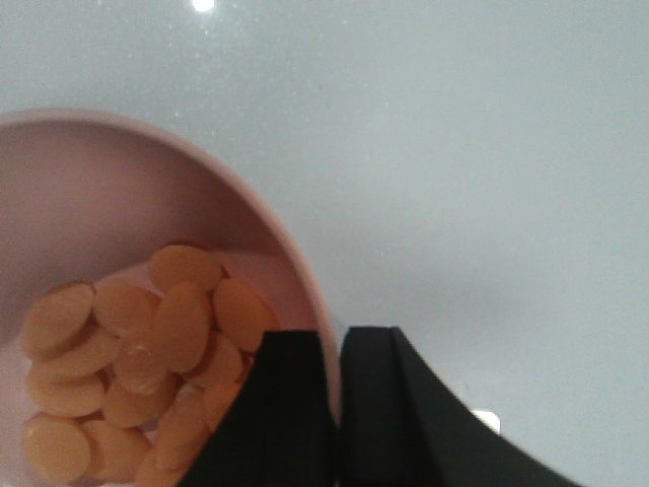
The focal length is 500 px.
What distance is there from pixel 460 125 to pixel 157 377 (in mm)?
131

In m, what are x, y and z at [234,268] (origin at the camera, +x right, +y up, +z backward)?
(-0.028, -0.012, -0.161)

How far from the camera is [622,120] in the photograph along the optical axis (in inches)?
6.75

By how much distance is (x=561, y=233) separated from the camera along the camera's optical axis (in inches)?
6.66

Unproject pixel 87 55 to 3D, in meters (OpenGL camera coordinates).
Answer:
(-0.083, 0.063, -0.179)

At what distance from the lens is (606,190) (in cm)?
17.0

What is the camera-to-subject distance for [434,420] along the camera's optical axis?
0.076m

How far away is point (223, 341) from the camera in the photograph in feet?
0.524

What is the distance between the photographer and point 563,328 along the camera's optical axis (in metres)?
0.167

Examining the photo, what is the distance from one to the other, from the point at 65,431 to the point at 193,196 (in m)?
0.085

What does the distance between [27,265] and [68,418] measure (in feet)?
0.166

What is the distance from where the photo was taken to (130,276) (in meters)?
0.168

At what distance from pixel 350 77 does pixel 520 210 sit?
74mm

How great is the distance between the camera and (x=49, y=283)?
0.162 metres

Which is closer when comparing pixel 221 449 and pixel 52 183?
pixel 221 449

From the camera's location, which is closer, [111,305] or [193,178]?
[193,178]

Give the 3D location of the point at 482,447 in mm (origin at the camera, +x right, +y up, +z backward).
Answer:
(22, -30, -70)

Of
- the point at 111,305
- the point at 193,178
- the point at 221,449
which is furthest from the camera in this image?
the point at 111,305

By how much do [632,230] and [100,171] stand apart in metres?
0.169

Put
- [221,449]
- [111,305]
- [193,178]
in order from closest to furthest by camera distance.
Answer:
[221,449], [193,178], [111,305]

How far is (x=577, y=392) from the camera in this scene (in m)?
0.165
